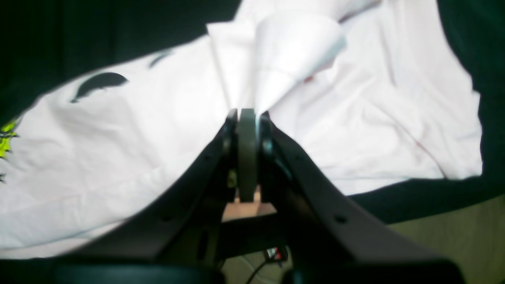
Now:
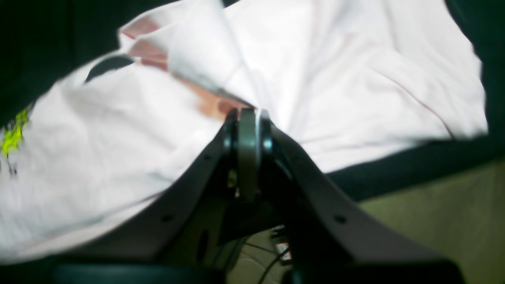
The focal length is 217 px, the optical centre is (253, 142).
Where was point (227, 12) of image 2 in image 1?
[221, 34]
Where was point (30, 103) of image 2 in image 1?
[16, 115]
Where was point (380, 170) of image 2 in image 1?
[371, 203]
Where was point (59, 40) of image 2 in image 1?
[48, 52]
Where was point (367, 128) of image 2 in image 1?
[360, 161]
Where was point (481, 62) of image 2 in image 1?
[480, 100]
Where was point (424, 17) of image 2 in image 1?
[424, 51]
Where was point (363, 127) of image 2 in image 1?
[356, 160]
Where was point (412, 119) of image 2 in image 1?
[406, 155]
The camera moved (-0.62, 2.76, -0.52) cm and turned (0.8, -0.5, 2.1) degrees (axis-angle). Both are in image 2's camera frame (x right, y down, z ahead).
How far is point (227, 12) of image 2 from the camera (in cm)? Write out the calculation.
Same point in image 1: (221, 34)
Lens distortion: small
With the camera's turn undone = (221, 34) rotated by (-0.8, 0.5, -2.1) degrees = (219, 39)
Parallax in y = 39 - 12 = 27 px
Pixels from centre = 39 - 142 = -103 px
Depth = (focal length × move down - pixels from centre × move ahead) / parallax = (217 × 2.76 - (-103) × (-0.52)) / 27 = (598.92 - 53.56) / 27 = 545.36 / 27 = 20.2 cm
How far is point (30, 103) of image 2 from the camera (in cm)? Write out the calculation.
Same point in image 1: (16, 115)
Lens distortion: too large to triangulate
Depth ≈ 25.1 cm
